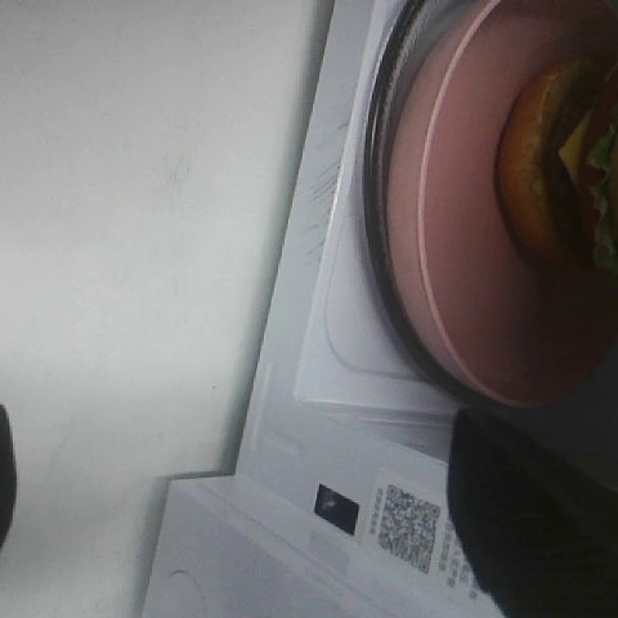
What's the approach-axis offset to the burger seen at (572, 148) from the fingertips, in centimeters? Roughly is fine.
I'd say 18 cm.
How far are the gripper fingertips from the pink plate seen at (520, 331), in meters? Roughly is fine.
About 0.26 m straight-line.
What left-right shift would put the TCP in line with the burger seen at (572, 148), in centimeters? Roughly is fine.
Around 15 cm to the right.
